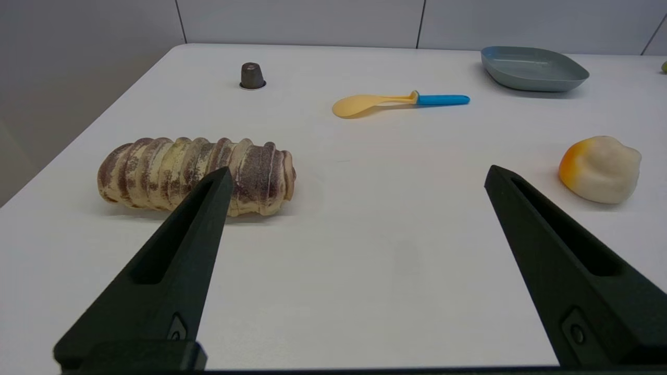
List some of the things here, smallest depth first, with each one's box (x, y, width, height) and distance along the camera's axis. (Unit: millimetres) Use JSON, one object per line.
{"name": "brown striped bread roll", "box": [97, 138, 199, 78], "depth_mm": 245}
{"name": "white and orange bun", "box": [559, 136, 82, 68], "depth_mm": 276}
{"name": "yellow spoon blue handle", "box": [415, 95, 55, 10], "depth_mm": 417}
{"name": "dark gray plastic cap", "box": [240, 63, 26, 27], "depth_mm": 431}
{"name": "gray plastic bowl", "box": [481, 46, 109, 46], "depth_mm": 519}

